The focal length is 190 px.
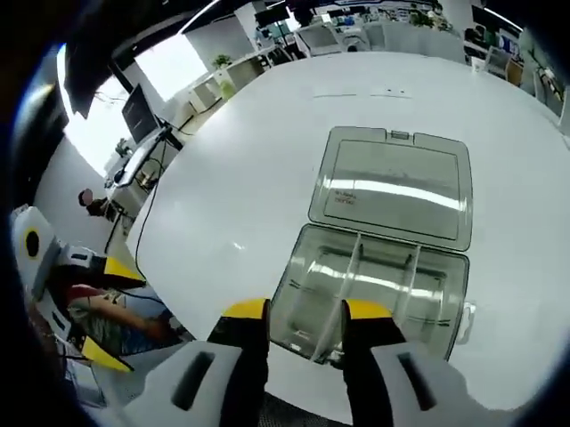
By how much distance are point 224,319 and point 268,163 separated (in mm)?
296

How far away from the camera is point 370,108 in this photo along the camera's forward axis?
1.076 feet

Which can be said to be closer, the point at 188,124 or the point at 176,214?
the point at 176,214

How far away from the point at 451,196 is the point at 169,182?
644mm

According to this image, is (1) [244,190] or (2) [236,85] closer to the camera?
(1) [244,190]

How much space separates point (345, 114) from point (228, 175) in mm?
272

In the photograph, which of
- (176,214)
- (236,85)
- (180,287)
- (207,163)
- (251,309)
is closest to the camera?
(251,309)

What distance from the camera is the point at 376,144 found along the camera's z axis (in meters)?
0.182

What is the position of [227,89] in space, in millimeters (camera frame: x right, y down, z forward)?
(-1488, -2633, 3021)

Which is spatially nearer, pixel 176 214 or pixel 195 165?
pixel 176 214

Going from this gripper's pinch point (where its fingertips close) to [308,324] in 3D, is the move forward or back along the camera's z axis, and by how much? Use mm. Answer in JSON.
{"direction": "forward", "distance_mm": 44}

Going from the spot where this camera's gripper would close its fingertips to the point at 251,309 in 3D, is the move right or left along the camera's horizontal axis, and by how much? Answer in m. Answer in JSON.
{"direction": "left", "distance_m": 0.036}

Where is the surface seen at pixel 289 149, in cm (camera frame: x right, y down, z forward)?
(-1.9, -12.3, 33.1)

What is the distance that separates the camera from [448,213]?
135 millimetres

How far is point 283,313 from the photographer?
0.163 m

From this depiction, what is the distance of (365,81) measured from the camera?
16.20 inches

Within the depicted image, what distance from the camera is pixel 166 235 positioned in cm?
33.8

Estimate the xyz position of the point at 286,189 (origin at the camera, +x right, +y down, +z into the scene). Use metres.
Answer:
(-0.020, -0.041, 0.281)

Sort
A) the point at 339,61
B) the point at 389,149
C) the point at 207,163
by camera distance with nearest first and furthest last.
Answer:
the point at 389,149, the point at 207,163, the point at 339,61

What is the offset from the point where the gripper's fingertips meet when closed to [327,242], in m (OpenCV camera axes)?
(0.017, -0.029, 0.060)

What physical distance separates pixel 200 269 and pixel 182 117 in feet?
15.998

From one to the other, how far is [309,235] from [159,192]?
54.2 cm

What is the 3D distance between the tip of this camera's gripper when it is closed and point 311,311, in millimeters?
67

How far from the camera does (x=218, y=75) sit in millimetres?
2746

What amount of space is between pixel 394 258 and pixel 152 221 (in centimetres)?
54.7

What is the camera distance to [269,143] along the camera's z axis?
367 millimetres

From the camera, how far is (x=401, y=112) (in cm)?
29.5
